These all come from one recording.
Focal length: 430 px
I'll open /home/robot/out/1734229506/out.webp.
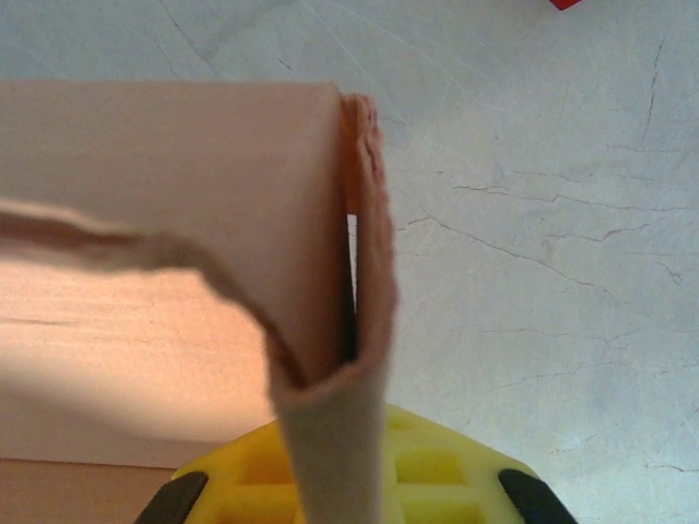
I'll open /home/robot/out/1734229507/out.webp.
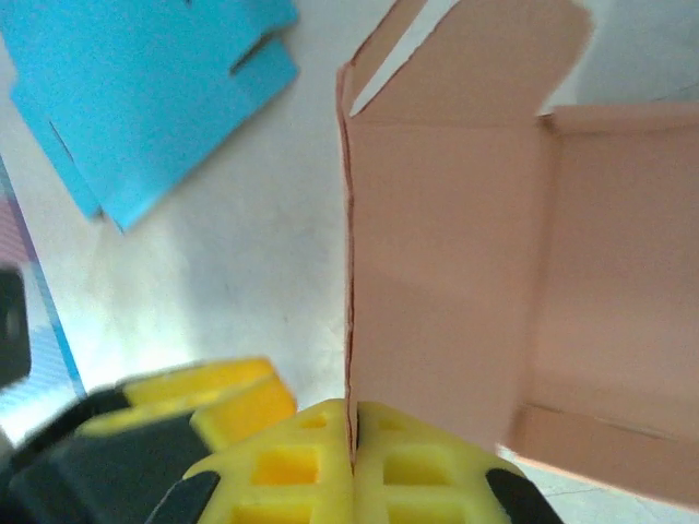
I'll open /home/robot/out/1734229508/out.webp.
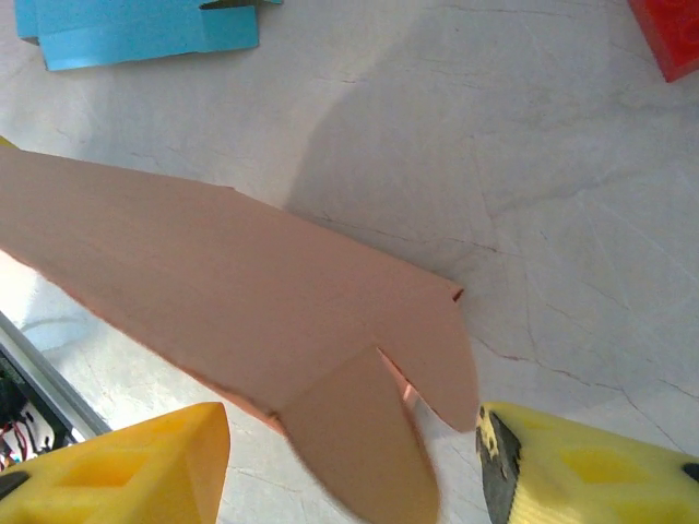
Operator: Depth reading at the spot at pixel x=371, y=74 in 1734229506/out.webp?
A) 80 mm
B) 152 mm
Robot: B
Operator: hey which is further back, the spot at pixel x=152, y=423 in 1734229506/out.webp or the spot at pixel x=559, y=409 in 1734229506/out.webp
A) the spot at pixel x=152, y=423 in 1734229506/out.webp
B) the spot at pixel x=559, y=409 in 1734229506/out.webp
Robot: B
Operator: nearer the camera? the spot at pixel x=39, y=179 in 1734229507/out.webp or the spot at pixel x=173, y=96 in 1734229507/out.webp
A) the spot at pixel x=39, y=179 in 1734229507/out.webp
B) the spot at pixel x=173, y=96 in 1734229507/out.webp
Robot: B
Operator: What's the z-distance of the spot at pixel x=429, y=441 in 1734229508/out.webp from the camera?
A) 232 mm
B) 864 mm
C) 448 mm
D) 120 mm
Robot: A
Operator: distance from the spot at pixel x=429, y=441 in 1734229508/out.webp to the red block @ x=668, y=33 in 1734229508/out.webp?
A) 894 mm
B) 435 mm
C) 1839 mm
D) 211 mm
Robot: D
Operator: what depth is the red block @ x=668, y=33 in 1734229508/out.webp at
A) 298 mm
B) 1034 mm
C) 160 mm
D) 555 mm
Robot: C
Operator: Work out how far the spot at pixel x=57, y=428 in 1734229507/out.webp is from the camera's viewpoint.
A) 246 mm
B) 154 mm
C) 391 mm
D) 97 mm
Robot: B
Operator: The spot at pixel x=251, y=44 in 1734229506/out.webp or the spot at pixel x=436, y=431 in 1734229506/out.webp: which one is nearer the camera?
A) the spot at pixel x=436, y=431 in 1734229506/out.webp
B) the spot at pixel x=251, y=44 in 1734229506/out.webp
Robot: A
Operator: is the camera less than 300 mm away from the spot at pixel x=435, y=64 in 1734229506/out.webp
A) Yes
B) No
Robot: A
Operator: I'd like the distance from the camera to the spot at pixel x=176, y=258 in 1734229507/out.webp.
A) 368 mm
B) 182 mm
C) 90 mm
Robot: A
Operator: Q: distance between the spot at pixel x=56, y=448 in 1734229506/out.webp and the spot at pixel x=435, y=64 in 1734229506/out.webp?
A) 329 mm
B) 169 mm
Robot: B
